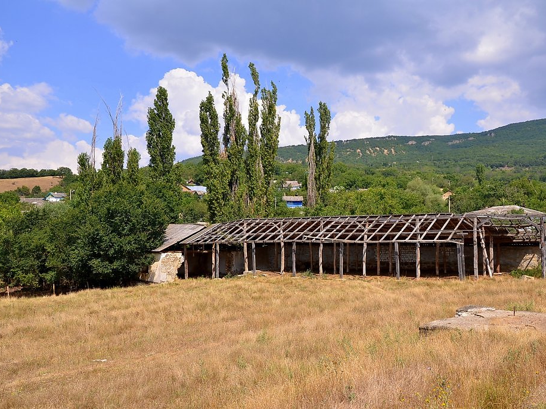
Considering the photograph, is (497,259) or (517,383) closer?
(517,383)

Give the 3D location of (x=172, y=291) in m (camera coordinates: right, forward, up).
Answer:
(-5.24, 22.44, -4.53)

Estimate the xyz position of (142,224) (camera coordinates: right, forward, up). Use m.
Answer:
(-8.22, 27.18, -1.24)

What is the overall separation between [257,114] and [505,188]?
49674 millimetres

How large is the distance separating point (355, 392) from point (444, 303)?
9.86 meters

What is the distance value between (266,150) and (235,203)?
210 inches

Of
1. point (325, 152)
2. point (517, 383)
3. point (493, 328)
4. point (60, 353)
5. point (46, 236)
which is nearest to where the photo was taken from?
point (517, 383)

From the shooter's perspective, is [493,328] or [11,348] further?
[11,348]

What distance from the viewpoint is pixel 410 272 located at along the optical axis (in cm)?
2789

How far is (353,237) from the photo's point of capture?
30.0m

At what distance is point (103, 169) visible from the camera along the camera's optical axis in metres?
37.9

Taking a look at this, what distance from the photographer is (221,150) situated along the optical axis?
121ft

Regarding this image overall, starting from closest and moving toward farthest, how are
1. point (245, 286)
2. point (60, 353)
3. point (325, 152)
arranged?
1. point (60, 353)
2. point (245, 286)
3. point (325, 152)

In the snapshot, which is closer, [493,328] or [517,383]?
[517,383]

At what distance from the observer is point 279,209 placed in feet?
134

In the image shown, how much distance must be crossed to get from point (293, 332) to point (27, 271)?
863 inches

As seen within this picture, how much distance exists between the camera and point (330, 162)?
133ft

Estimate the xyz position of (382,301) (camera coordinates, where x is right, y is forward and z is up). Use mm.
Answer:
(4004, 15584, -3537)

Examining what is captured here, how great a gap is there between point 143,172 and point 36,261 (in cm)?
2040

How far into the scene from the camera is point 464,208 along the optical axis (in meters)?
69.6

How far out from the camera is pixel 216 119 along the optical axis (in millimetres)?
37752

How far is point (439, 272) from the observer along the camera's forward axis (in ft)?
90.5

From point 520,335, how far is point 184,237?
24.8 metres
